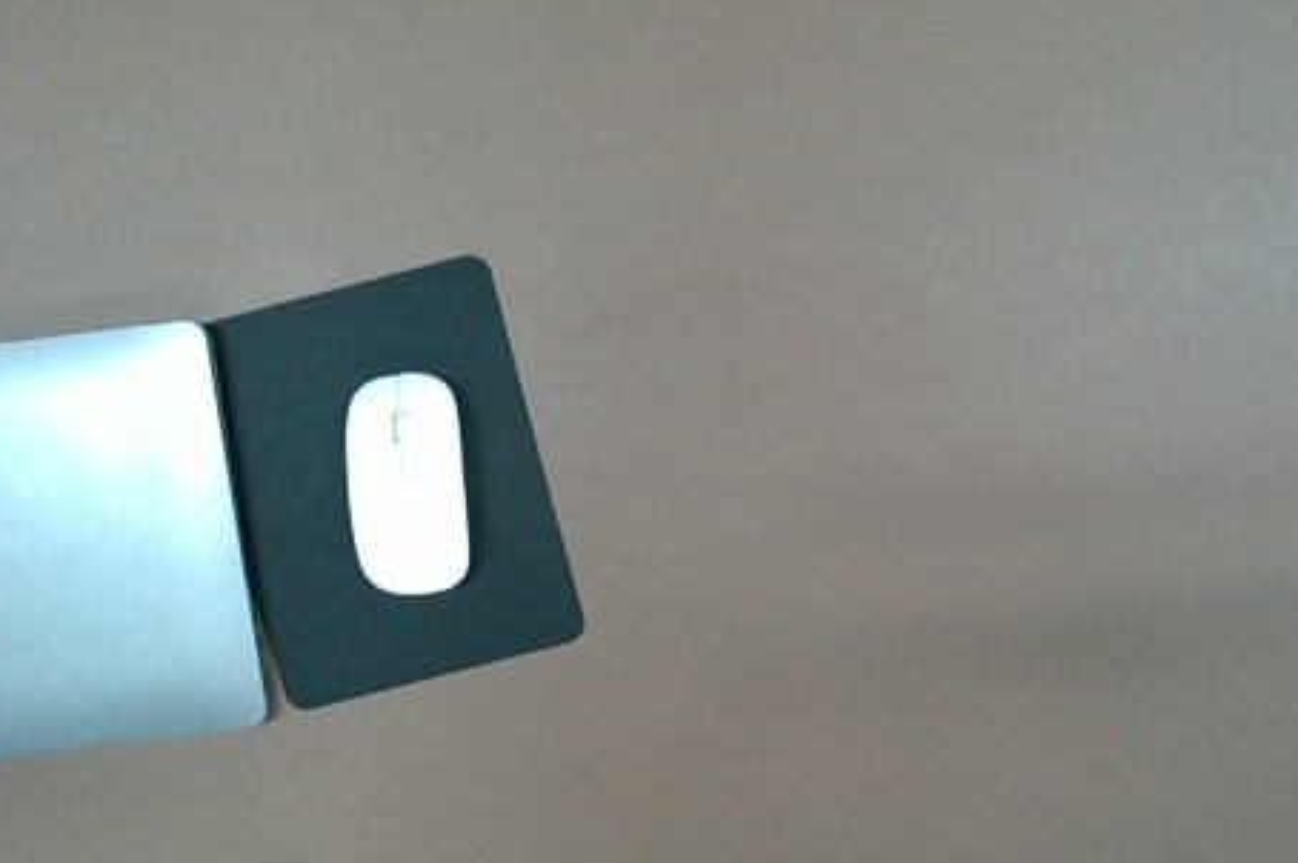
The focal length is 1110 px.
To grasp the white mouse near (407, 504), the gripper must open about 56 mm.
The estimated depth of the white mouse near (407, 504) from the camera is 560 mm.
